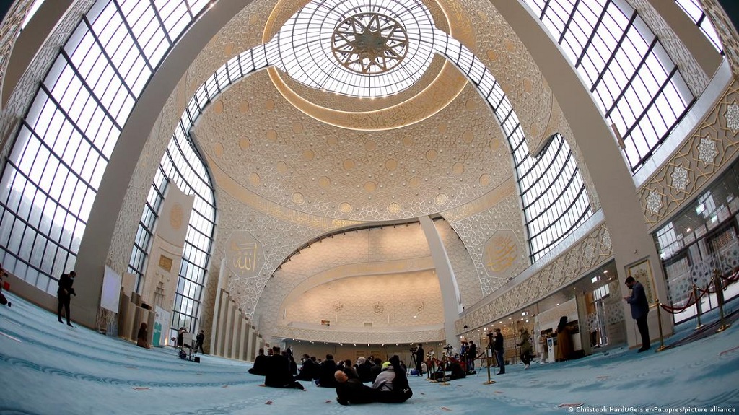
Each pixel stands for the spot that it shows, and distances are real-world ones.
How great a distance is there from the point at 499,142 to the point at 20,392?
34514mm

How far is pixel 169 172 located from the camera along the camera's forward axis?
2944cm

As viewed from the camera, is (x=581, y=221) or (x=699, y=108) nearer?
(x=699, y=108)

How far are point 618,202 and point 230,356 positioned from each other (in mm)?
28492

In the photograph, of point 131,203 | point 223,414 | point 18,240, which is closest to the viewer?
point 223,414

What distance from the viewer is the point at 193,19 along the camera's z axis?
65.8 ft

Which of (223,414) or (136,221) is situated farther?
(136,221)

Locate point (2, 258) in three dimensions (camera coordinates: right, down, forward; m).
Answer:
(-12.39, 1.71, 14.83)

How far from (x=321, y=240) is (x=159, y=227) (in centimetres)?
1733

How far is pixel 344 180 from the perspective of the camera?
41.3 m

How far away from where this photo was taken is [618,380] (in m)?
6.75

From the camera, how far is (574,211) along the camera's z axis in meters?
25.3

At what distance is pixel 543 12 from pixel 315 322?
1351 inches

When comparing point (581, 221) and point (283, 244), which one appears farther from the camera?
point (283, 244)

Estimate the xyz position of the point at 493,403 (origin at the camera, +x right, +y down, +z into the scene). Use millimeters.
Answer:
(1881, 2966, 6633)

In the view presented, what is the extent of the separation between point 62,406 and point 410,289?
136 feet

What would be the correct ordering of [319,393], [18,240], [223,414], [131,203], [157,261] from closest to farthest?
[223,414], [319,393], [18,240], [131,203], [157,261]

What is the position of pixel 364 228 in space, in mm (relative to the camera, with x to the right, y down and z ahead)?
(-463, 2065, 43312)

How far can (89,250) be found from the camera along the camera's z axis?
741 inches

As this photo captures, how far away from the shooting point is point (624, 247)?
15484mm

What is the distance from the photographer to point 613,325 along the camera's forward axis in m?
16.1

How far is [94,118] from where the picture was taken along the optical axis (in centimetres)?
1925

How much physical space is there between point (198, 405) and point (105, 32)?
17.5 m
